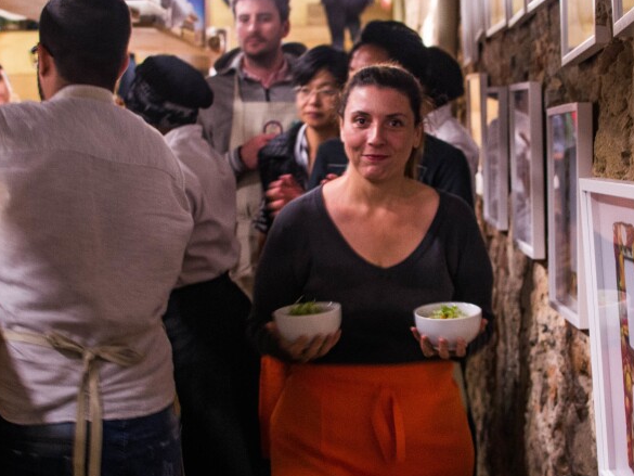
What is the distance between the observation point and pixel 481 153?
407 centimetres

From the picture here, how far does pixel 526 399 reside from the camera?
310cm

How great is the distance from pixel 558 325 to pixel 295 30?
28.6 feet

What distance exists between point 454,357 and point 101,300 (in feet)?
3.14

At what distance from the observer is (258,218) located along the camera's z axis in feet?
12.2

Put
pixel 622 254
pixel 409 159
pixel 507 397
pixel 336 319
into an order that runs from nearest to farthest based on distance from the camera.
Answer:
pixel 622 254 < pixel 336 319 < pixel 409 159 < pixel 507 397

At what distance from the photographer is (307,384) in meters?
2.44

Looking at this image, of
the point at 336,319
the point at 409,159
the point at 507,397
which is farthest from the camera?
the point at 507,397

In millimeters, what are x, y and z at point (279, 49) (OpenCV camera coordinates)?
(-177, -882, 4340)

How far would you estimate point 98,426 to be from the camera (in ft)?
6.22

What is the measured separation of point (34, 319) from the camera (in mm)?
1863

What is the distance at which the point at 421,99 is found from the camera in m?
2.49

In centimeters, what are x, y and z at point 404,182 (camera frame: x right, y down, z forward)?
(24, -15, 251)

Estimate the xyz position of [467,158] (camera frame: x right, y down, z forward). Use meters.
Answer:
(0.56, -0.29, 3.43)

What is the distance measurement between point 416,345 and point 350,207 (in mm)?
401

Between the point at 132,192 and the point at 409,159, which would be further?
the point at 409,159

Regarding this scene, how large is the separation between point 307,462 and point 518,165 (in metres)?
1.22

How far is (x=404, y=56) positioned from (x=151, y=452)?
6.23 feet

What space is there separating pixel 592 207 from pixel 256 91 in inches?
110

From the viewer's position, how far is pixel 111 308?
189cm

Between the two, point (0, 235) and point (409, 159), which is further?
point (409, 159)

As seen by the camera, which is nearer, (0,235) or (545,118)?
(0,235)

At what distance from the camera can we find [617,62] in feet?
5.98
